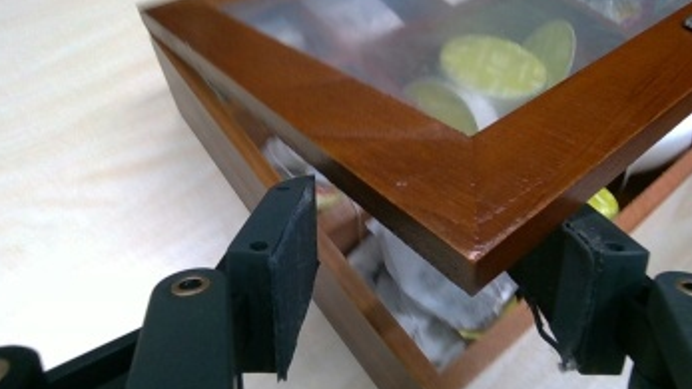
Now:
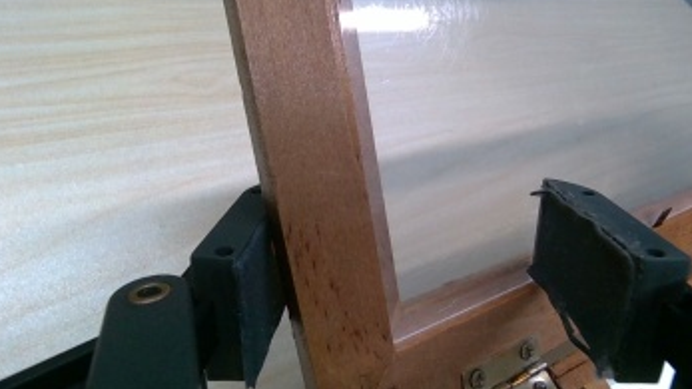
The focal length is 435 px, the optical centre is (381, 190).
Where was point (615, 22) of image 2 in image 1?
out of view
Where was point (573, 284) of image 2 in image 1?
on the gripper
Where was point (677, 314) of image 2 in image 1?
on the gripper
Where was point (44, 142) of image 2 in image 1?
[23, 21]
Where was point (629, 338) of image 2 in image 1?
on the gripper
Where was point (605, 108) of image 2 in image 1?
out of view
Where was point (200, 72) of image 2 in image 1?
out of view
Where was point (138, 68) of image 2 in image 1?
out of view
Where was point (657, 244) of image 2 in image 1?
on the gripper
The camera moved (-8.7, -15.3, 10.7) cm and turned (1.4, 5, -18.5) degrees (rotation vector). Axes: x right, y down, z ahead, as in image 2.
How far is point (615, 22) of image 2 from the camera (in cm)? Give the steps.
Same point in image 1: out of view, so can't triangulate
Estimated depth: about 35.9 cm
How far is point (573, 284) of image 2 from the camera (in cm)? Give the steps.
Same point in image 1: it moves with the camera, so can't triangulate
Estimated depth: about 8.5 cm
